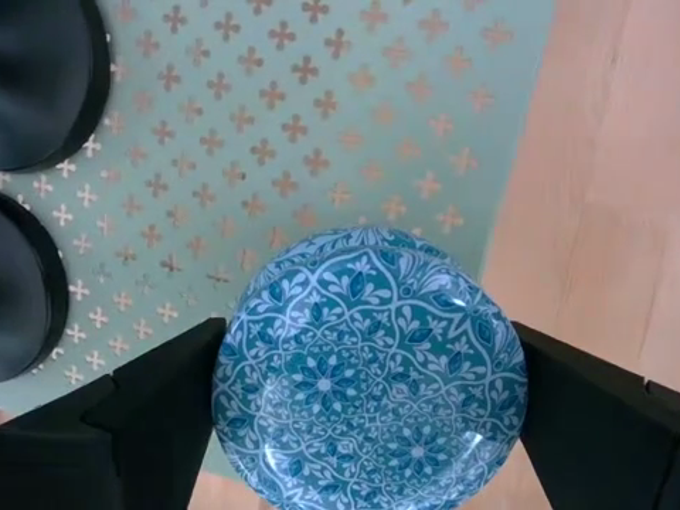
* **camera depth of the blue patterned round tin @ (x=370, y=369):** 8.8 cm
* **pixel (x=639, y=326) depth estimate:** 26.0 cm
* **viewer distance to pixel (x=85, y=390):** 6.6 cm
